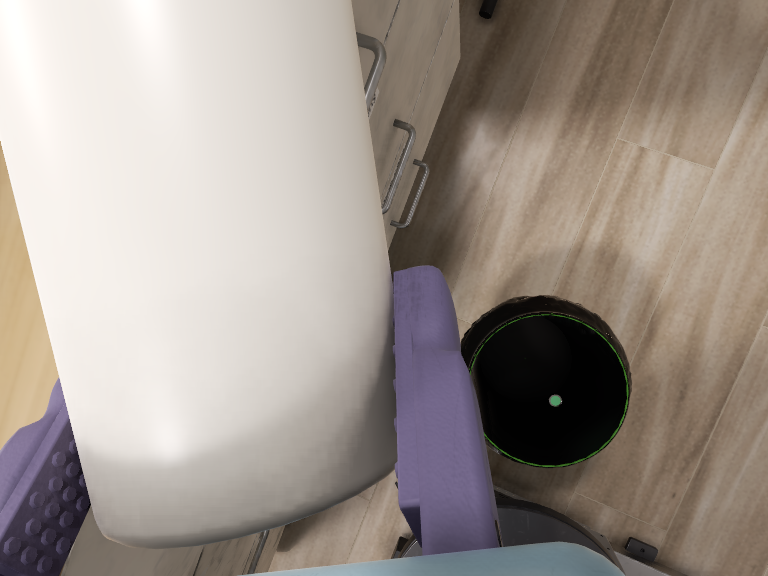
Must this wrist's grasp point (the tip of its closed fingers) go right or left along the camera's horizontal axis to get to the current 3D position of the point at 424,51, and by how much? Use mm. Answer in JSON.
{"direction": "right", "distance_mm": 52}

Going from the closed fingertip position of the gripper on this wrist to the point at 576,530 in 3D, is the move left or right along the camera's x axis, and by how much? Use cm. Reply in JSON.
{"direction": "right", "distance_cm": 32.1}

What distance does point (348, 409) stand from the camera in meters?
0.09

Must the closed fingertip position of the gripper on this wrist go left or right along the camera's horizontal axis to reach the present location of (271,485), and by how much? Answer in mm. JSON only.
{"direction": "left", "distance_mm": 21}

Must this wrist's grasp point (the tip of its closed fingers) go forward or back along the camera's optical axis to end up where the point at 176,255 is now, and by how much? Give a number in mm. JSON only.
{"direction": "back", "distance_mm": 41}

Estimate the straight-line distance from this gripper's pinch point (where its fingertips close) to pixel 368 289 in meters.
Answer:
0.03

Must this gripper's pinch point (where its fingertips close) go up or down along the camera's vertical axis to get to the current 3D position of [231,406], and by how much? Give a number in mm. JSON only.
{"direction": "down", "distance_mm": 17}

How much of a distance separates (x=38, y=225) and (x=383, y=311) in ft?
0.20

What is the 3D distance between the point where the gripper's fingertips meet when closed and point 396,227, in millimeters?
910

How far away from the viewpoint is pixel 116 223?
0.08 metres

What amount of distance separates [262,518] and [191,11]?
0.266 ft

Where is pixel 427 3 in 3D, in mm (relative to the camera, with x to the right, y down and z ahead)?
(53, -347, 609)

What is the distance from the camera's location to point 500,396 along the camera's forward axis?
3.536 feet

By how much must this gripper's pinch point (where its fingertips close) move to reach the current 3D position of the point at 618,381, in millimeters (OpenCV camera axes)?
(378, 150, 692)

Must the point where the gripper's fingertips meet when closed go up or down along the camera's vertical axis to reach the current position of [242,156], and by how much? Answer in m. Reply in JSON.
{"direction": "up", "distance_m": 0.023}

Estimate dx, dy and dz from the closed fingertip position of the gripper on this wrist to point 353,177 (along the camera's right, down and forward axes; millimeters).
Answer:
(-9, -23, -23)

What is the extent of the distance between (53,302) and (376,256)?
2.27 inches

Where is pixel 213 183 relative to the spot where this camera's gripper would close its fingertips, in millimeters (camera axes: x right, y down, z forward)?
(-30, -19, -40)

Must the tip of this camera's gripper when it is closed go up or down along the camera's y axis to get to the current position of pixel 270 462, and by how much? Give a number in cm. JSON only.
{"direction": "down", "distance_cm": 2.6}

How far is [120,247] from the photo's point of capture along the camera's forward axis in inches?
3.06
